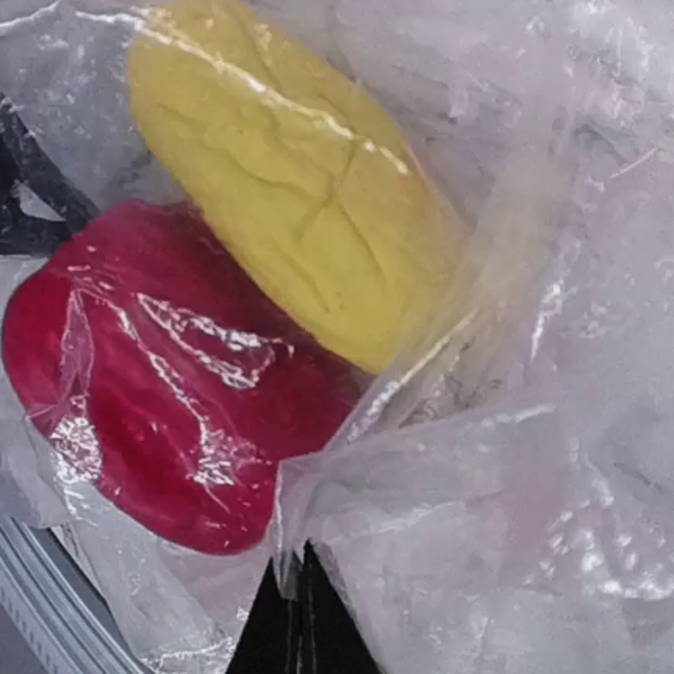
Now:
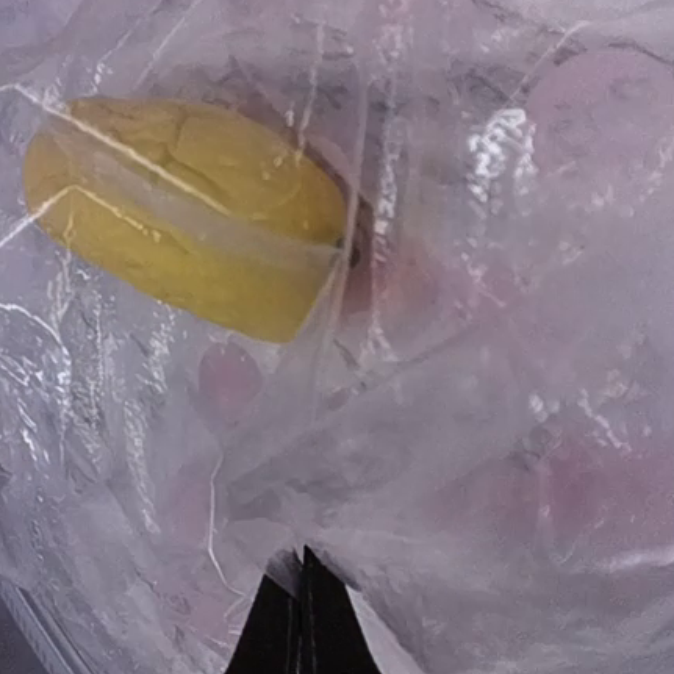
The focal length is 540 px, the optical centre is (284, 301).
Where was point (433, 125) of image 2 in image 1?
[549, 169]
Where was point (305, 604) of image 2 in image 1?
on the gripper
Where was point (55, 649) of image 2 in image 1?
[54, 642]
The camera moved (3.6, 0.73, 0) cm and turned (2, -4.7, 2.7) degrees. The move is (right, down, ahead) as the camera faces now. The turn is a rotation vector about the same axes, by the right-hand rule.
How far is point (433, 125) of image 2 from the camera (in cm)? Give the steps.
Same point in image 1: (549, 169)
Lens distortion: too large to triangulate
Estimated depth ≈ 10.4 cm
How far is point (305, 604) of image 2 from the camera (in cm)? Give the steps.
Same point in image 1: it moves with the camera, so can't triangulate
Estimated depth ≈ 7.4 cm
